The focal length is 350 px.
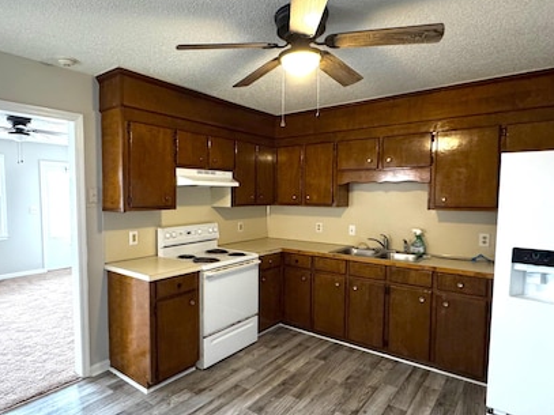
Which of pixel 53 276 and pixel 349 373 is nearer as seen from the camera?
pixel 349 373

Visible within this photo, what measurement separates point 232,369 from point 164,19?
2732mm

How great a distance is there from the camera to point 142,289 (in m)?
2.57

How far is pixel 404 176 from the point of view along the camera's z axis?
3.60 m

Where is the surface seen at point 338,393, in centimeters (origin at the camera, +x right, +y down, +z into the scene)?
(45, 146, 277)

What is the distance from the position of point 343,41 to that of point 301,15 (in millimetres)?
321

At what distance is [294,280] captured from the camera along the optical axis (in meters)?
3.97

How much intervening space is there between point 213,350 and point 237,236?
63.8 inches

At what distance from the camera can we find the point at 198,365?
2.97 meters

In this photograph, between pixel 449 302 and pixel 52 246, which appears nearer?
pixel 449 302

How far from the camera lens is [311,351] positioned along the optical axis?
3.47 meters

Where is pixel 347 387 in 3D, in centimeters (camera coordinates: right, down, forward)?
(54, 145, 288)

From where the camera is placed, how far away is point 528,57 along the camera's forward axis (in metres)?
2.72

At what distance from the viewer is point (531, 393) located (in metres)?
2.48

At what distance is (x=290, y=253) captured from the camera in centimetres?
397

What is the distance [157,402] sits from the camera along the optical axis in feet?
8.10

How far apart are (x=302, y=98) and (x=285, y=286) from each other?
2064 millimetres

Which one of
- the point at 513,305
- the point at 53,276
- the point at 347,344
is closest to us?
the point at 513,305

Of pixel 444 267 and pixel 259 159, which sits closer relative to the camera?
pixel 444 267

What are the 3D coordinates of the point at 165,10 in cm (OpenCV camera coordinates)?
(-60, -104, 180)

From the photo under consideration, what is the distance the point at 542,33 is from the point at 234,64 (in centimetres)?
189

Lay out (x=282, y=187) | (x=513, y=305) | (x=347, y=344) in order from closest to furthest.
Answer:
(x=513, y=305) → (x=347, y=344) → (x=282, y=187)

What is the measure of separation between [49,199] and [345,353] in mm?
6077
